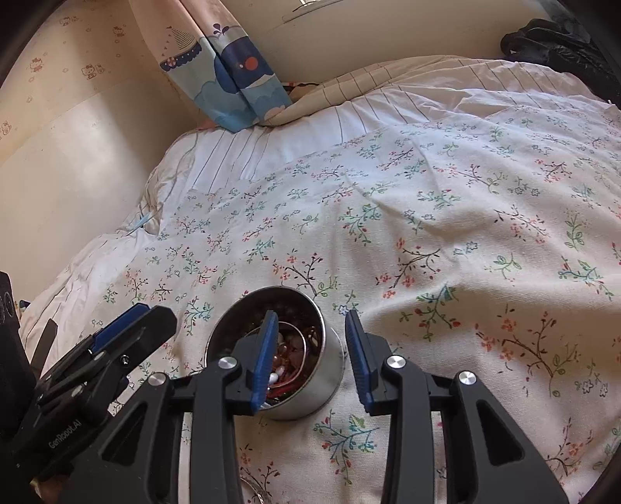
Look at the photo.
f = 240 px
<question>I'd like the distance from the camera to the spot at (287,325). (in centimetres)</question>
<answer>17.8 cm.</answer>
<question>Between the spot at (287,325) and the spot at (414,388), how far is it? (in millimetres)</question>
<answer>127 mm.</answer>
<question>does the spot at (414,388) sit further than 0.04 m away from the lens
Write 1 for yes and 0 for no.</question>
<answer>1</answer>
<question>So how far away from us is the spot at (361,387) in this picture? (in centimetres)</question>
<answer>7.7 cm.</answer>
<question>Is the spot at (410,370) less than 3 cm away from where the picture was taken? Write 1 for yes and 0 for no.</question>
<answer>0</answer>
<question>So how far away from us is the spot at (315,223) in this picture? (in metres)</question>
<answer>0.270 m.</answer>
